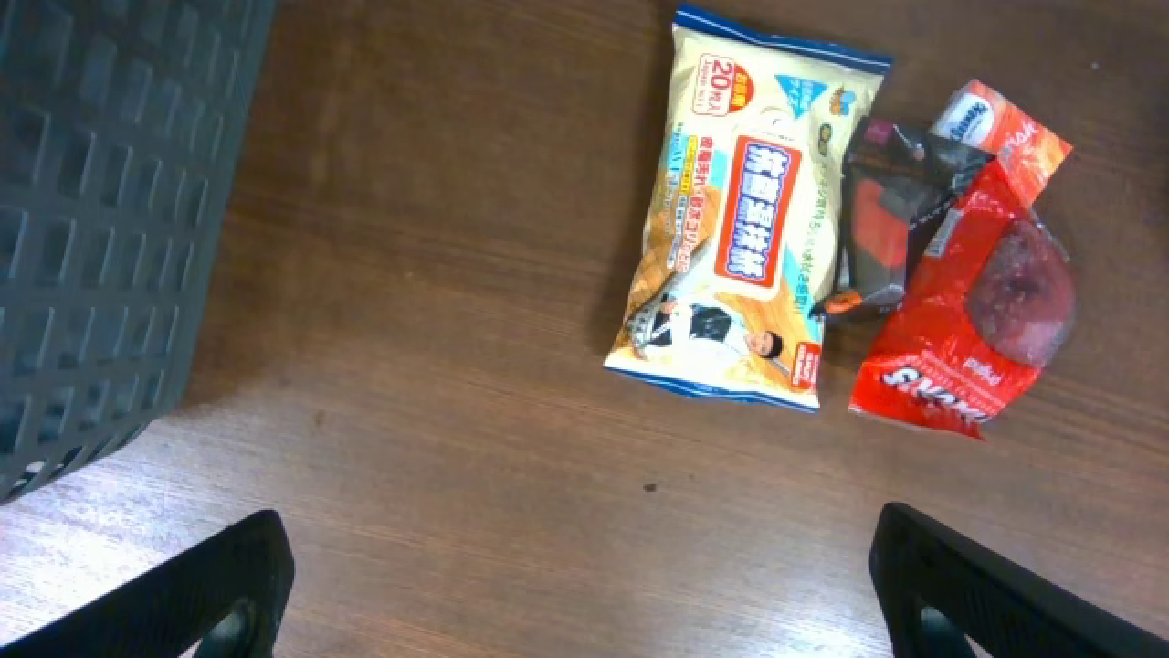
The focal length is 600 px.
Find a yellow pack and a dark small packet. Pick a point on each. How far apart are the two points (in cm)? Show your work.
Yellow pack: at (720, 339), depth ≈ 34.9 cm
Dark small packet: at (910, 170), depth ≈ 35.8 cm
Offset across the image ≈ 15.6 cm
Depth offset = 35.8 - 34.9 = 0.9 cm
Distance = √(offset across the image² + depth offset²) = √(15.6² + 0.9²) = 15.6 cm
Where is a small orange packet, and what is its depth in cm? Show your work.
Position in the image: (983, 121)
Edge pixels: (949, 104), (1048, 176)
Apparent span = √((1048 - 949)² + (176 - 104)²) = 122 px
Actual span ≈ 7.5 cm
Depth = focal length · actual span / apparent span = 600 · 7.5 / 122 = 36.9 cm
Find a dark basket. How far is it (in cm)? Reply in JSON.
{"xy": [128, 72], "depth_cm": 25.0}
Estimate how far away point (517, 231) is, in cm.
38.0
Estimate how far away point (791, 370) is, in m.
0.359
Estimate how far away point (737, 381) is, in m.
0.356
